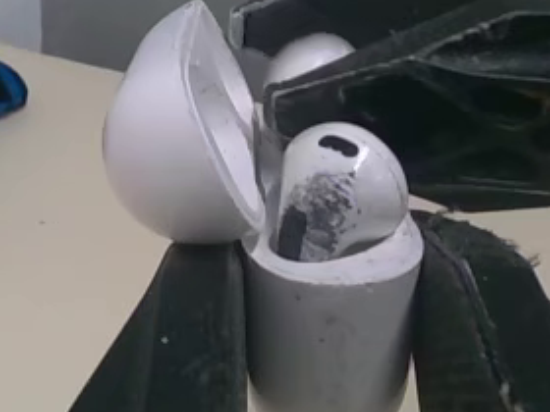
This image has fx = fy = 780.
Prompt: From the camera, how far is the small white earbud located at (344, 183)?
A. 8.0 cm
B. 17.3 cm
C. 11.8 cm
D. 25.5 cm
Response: A. 8.0 cm

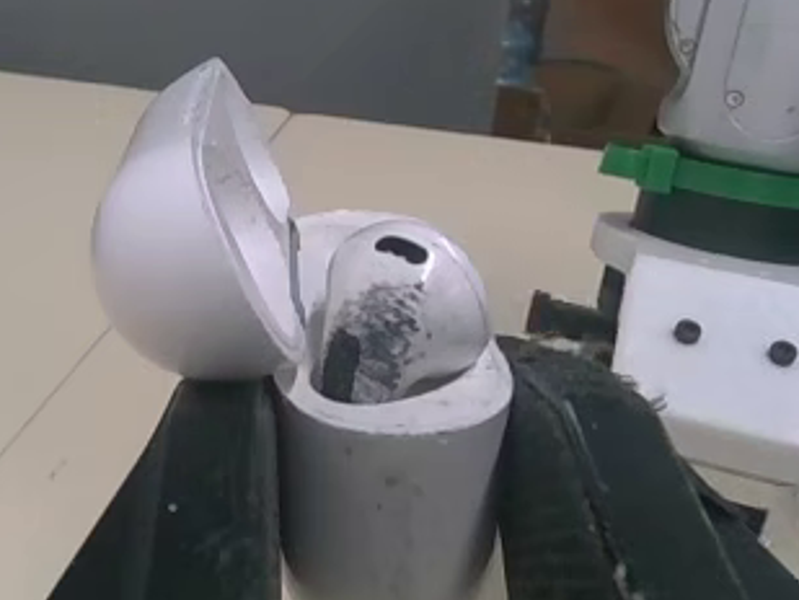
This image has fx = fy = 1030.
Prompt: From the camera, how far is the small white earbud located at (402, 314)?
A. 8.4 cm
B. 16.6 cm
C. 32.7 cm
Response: A. 8.4 cm

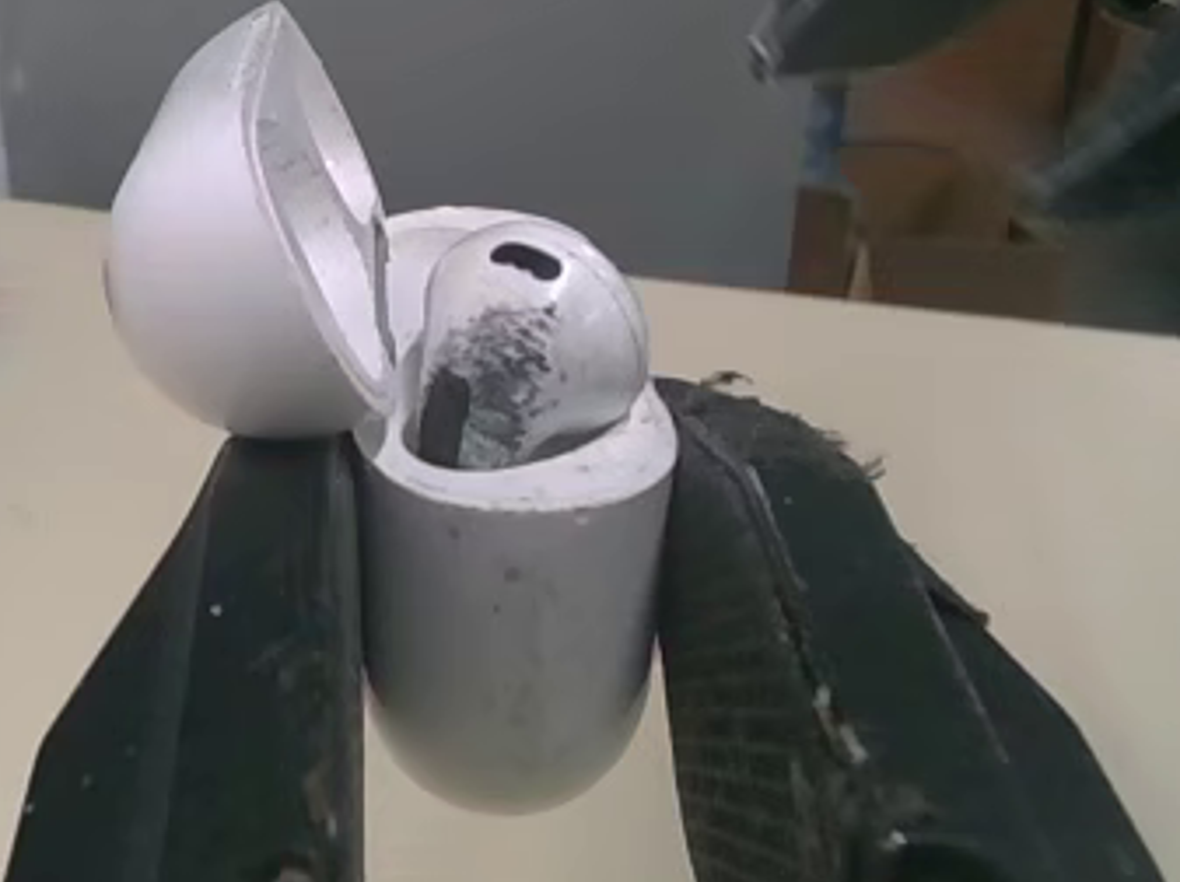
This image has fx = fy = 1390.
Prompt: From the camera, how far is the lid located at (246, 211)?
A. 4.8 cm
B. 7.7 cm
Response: B. 7.7 cm

